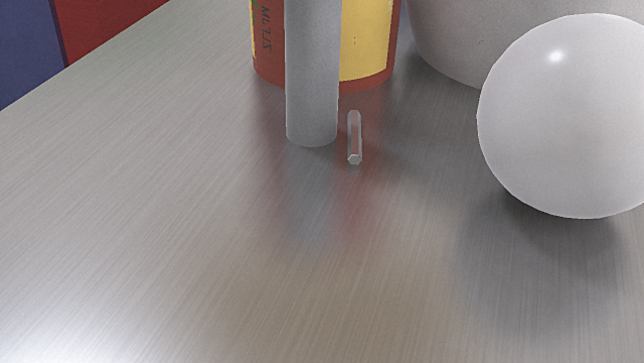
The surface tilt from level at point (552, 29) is 27°.
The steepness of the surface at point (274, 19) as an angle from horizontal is 89°.
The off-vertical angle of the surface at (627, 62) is 54°.
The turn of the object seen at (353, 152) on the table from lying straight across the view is 88°.
